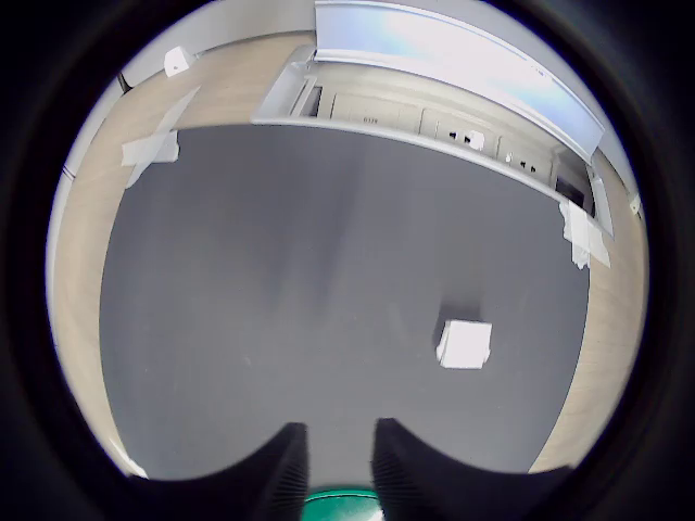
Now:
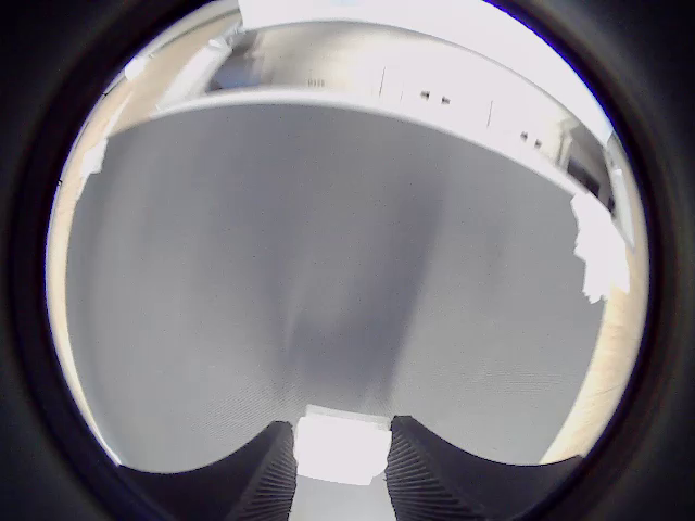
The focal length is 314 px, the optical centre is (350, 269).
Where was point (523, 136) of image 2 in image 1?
[523, 163]
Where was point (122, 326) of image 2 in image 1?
[238, 305]
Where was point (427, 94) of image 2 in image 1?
[454, 134]
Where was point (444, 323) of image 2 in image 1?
[500, 276]
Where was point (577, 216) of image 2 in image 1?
[564, 214]
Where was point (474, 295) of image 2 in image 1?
[512, 260]
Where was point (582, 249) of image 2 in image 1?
[568, 234]
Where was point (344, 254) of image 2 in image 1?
[447, 237]
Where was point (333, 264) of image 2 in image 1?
[441, 243]
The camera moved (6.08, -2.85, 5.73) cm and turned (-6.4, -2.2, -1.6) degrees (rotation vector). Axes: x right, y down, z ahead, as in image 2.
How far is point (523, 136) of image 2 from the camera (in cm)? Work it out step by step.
In image 1: (523, 163)
Lens distortion: too large to triangulate
Depth by eye ≈ 19.0 cm
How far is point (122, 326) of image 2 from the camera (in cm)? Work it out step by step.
In image 1: (238, 305)
Lens distortion: too large to triangulate
Depth by eye ≈ 10.2 cm
